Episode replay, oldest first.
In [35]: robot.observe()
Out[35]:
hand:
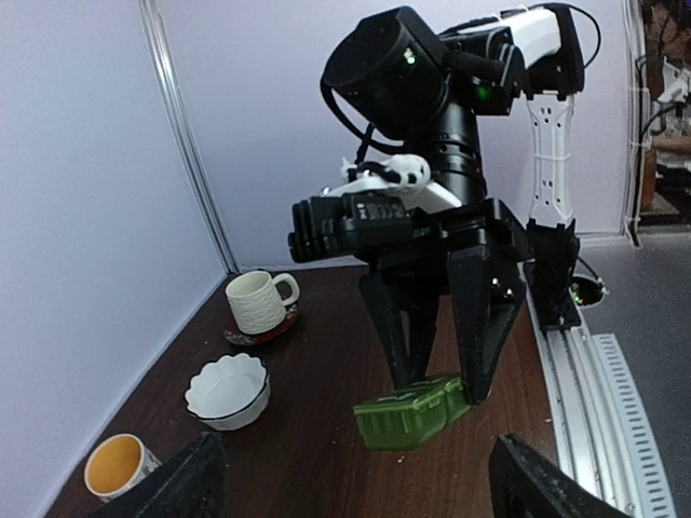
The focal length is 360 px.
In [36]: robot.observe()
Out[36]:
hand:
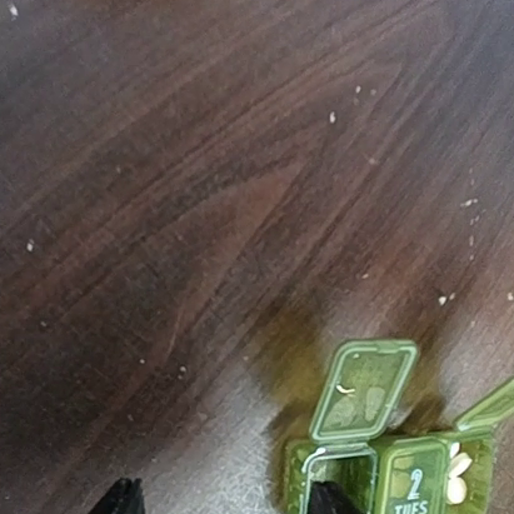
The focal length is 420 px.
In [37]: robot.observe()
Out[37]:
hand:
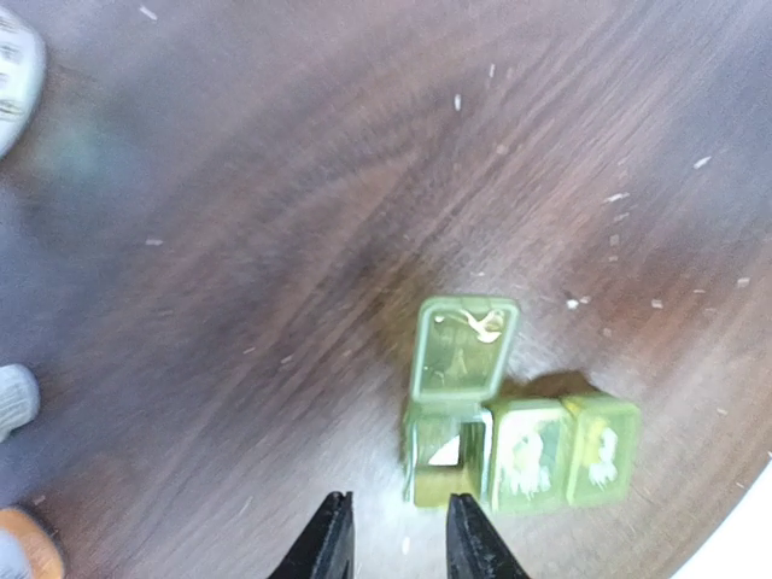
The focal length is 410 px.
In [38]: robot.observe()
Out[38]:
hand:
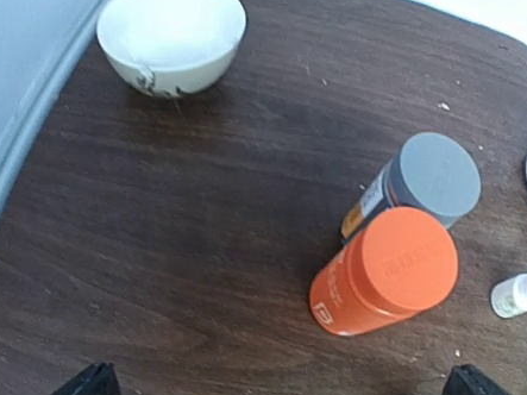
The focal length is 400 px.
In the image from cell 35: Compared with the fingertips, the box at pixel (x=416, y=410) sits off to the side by 1.0 in right.
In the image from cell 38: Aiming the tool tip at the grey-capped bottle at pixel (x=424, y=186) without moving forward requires 2.9 in right and 0.2 in up.
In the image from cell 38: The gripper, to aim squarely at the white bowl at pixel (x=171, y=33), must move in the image up.
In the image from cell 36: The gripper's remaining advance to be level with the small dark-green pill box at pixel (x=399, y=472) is 1.1 in.
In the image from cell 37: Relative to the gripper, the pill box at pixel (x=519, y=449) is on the right.
